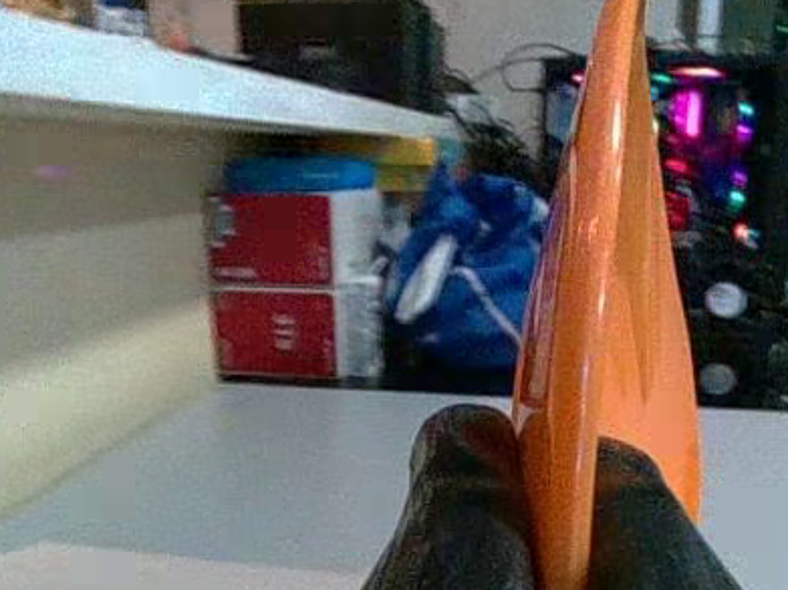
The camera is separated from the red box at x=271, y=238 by 89 centimeters.
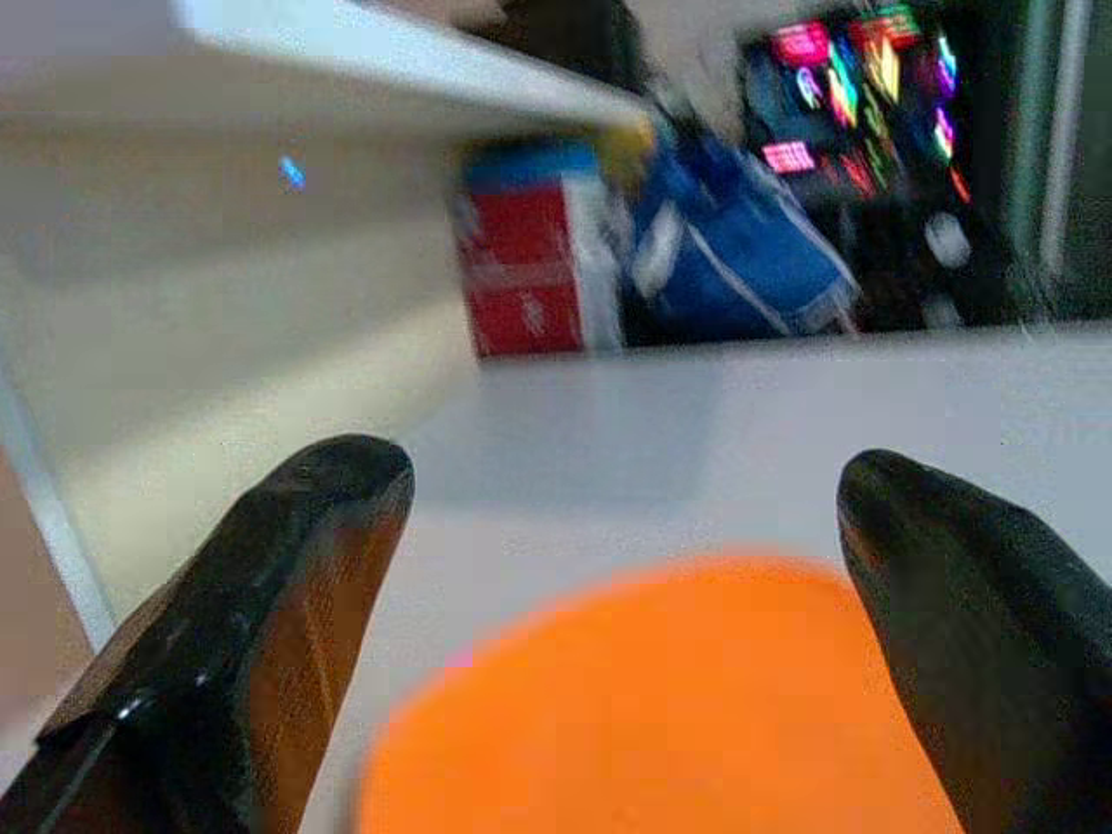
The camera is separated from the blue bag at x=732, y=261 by 85 centimeters.
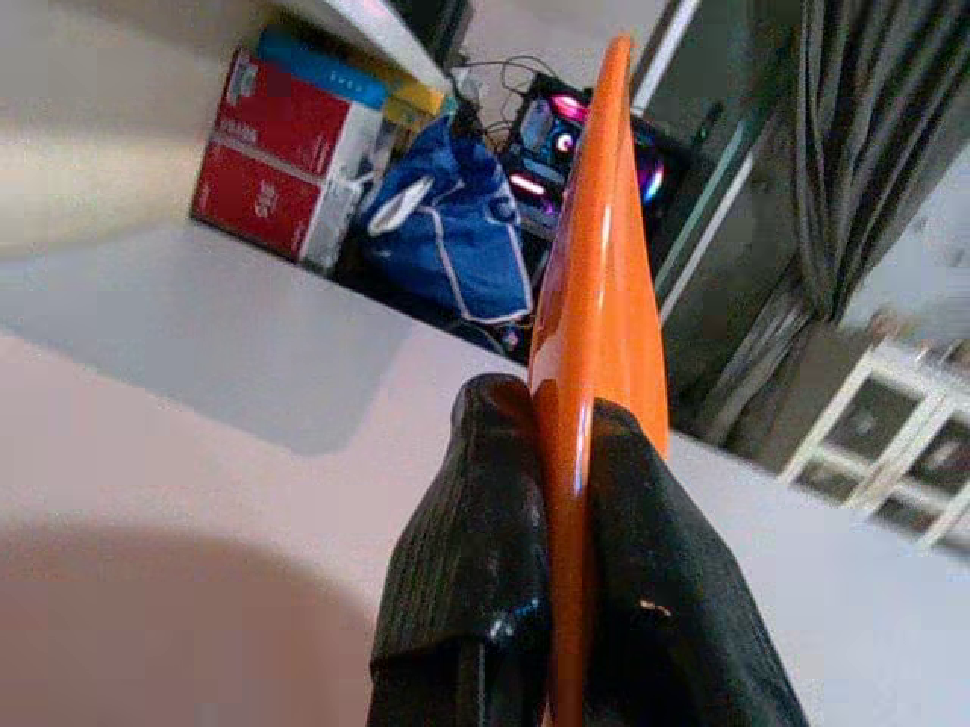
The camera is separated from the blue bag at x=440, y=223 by 84 centimeters.
